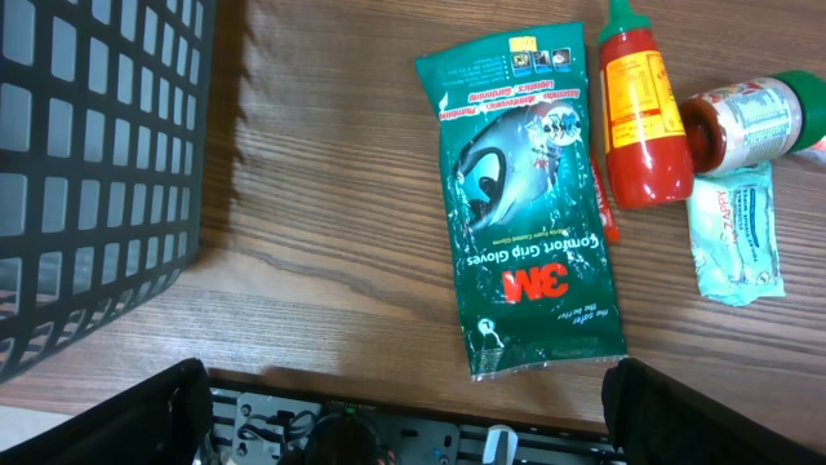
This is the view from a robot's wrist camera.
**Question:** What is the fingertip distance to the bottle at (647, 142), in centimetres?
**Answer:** 30.7

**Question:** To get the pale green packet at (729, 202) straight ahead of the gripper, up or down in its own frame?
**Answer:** down

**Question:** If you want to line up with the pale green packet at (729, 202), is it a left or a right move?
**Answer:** right

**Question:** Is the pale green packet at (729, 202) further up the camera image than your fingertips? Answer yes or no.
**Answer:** Yes

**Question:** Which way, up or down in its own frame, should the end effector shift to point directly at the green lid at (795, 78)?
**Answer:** up

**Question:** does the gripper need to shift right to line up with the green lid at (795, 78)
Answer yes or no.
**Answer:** Yes

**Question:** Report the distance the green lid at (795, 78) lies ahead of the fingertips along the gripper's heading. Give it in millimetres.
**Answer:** 264

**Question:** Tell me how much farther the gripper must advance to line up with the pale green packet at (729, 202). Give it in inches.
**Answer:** 9.9

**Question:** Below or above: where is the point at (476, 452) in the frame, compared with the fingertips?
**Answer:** Below

